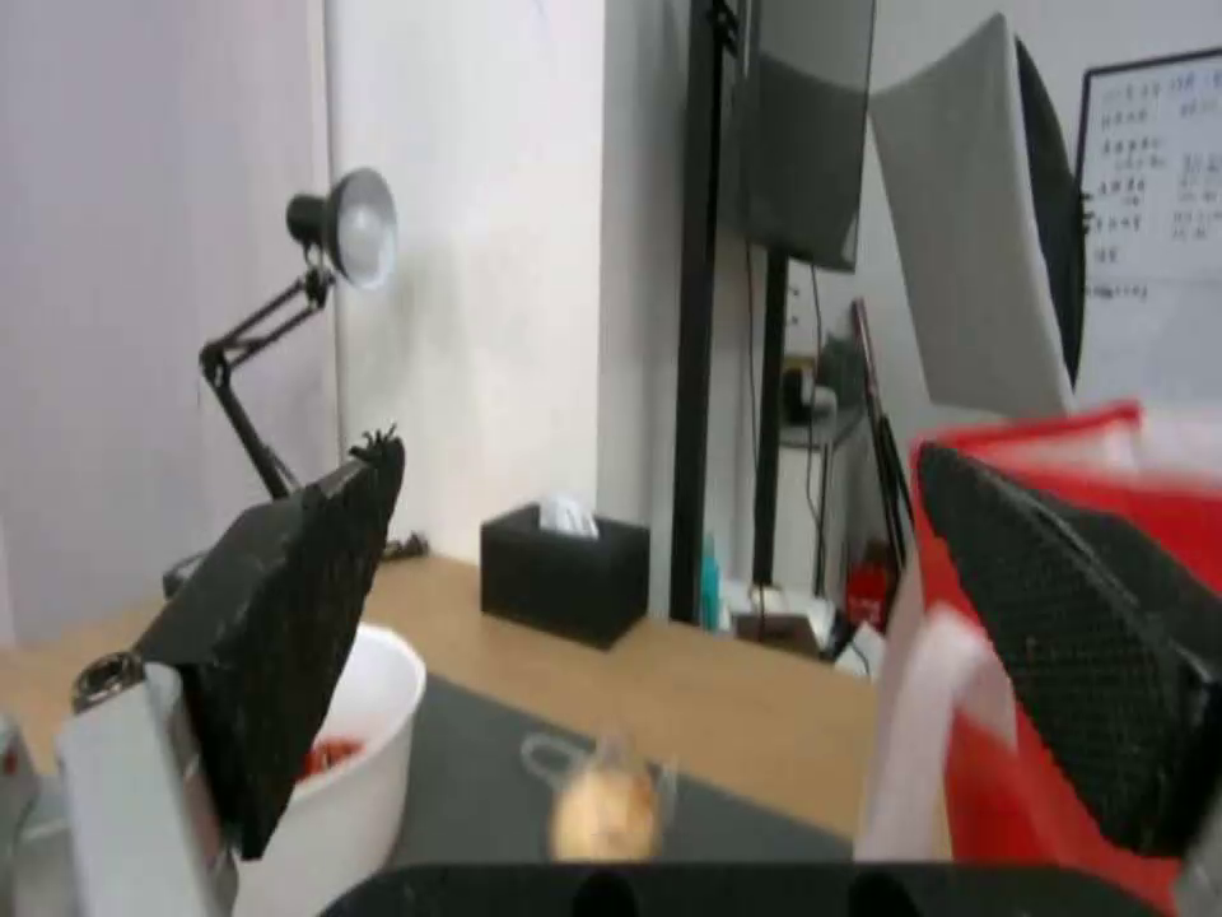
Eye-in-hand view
The black tissue box, length end to end? [m] Approx. 0.235 meters.
I'm trying to tell which is farther from the camera, the black tissue box or the beige ball. The black tissue box.
Distance, the beige ball to the black tissue box? [m] Approx. 0.360 meters.
